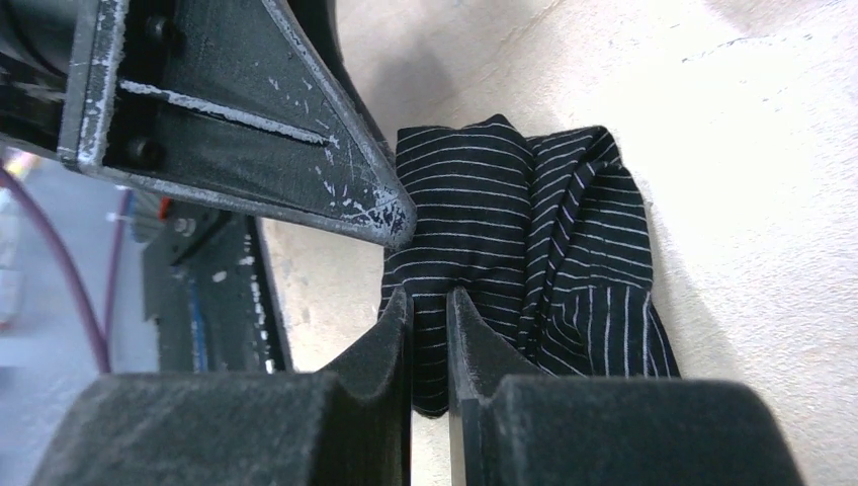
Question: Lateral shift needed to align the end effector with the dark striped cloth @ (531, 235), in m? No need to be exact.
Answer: Right 0.03 metres

